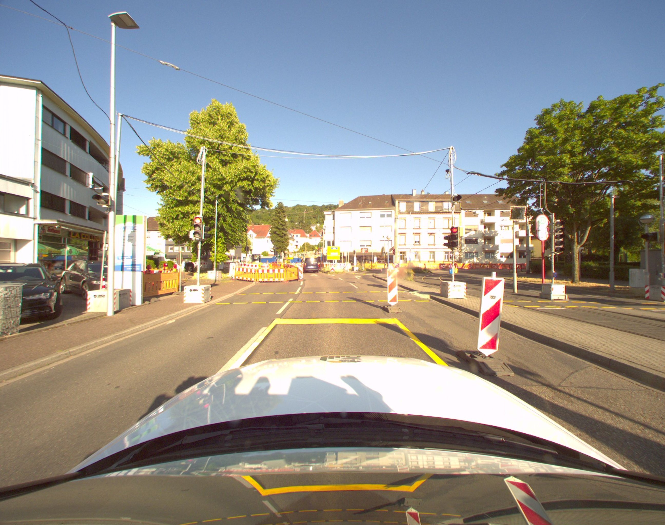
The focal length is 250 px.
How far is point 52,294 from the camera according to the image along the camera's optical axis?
618 centimetres

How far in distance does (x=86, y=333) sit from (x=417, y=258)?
166 ft

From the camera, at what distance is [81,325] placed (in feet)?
19.2

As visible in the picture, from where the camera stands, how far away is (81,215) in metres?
19.3

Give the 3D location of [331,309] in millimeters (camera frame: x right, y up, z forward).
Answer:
(-189, -1485, 7787)

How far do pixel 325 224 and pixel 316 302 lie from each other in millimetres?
46352

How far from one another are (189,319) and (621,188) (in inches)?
919

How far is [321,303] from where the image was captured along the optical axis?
347 inches

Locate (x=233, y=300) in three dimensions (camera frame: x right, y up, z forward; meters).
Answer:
(-4.15, -1.58, 10.01)

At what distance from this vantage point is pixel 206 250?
1288 inches

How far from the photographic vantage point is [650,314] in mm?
6958

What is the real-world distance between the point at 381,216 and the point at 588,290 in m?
44.6

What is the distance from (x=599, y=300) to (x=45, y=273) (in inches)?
781

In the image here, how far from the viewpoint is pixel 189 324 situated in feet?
20.6

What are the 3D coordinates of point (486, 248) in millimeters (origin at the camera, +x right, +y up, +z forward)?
(29629, 2386, 49234)

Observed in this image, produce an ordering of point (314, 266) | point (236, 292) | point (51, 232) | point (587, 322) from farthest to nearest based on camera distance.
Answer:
point (314, 266)
point (51, 232)
point (236, 292)
point (587, 322)

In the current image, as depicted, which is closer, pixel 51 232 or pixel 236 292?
pixel 236 292

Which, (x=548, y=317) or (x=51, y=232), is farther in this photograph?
(x=51, y=232)

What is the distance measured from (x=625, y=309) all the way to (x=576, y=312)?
2104 millimetres

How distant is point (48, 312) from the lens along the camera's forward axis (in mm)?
6037

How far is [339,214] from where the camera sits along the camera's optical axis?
53.2 meters

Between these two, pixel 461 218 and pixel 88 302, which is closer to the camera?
pixel 88 302

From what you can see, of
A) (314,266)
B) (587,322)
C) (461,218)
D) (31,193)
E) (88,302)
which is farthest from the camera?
(461,218)
